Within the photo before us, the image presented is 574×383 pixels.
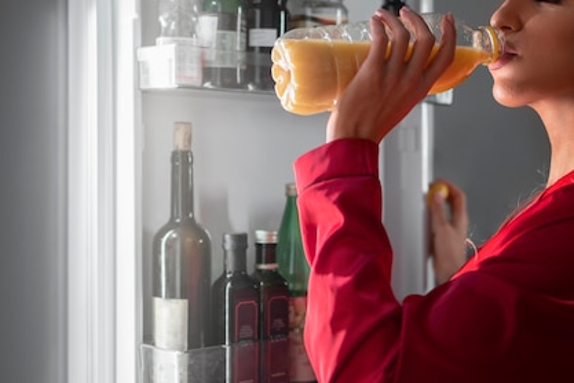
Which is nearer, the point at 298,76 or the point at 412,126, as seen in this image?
the point at 298,76

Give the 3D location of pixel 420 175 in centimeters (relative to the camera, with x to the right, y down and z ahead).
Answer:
(26, -3, 190)

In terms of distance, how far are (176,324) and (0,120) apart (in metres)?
0.39

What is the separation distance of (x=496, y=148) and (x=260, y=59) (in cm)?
117

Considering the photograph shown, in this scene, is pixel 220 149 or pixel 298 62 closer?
pixel 298 62

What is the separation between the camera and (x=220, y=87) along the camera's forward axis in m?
1.50

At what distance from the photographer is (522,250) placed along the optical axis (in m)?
0.83

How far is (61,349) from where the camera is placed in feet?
4.97

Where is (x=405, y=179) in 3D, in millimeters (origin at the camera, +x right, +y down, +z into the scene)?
(229, -23, 1905)

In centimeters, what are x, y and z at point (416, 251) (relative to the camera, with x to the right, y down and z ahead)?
(25, 12, 190)

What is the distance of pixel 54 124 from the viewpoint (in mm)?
1509

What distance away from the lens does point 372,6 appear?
73.4 inches

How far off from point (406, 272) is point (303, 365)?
355mm

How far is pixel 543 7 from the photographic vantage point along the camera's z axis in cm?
103

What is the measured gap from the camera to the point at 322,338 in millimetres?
852

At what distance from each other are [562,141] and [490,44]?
5.4 inches

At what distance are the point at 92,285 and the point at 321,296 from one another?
0.66m

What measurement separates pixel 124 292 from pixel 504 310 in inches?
31.1

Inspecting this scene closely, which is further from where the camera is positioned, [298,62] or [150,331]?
[150,331]

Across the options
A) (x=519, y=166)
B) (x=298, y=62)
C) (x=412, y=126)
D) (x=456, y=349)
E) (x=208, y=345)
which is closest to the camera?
(x=456, y=349)

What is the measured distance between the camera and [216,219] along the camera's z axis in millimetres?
1643

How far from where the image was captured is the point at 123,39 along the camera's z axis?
1452mm

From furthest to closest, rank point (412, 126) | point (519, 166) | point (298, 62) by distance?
point (519, 166), point (412, 126), point (298, 62)
